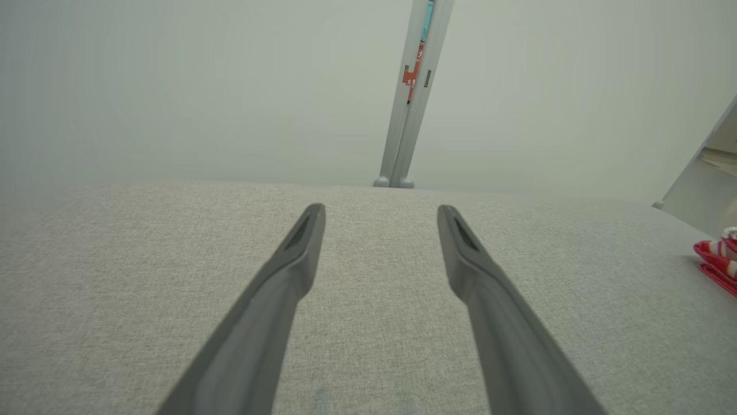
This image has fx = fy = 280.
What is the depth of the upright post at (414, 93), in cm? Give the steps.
Physical size: about 7.7 cm
Edges: (395, 89), (429, 96)
Size in pixels = sqrt((429 - 395)^2 + (96 - 89)^2) = 35 px
Distance = focal length * physical size / size in pixels = 280 * 7.7 / 35 = 61.6 cm
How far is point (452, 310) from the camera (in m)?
0.220
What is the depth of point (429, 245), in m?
0.286
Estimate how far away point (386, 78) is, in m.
0.593
